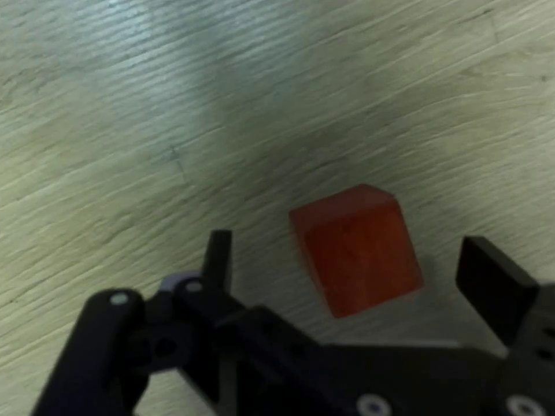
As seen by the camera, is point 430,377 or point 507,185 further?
point 507,185

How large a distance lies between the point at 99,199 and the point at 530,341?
16.3cm

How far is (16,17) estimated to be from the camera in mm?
167

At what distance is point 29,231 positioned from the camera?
0.181m

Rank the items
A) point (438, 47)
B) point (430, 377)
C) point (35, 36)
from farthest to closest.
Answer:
point (438, 47) > point (35, 36) > point (430, 377)

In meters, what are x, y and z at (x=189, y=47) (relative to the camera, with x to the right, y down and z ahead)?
(-0.037, -0.068, 0.178)

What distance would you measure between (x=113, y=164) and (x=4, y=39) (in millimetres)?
65

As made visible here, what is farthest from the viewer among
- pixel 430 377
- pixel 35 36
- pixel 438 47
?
pixel 438 47

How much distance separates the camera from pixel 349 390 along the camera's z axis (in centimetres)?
7.3

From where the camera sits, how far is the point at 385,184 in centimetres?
19.9

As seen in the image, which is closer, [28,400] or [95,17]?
[95,17]

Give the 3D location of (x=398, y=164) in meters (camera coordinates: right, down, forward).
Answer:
(0.055, -0.020, 0.198)

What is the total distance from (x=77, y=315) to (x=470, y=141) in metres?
0.197

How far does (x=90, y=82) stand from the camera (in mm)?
174

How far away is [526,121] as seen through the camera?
20.2 centimetres

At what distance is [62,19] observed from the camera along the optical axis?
0.169 m

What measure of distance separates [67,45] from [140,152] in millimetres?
52

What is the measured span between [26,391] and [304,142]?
0.173 metres

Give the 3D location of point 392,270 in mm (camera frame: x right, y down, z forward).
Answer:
(43, 24, 162)

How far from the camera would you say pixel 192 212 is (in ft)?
0.619

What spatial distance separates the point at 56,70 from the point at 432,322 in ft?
0.678

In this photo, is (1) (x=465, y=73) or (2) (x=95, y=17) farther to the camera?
(1) (x=465, y=73)

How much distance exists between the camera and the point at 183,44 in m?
0.177
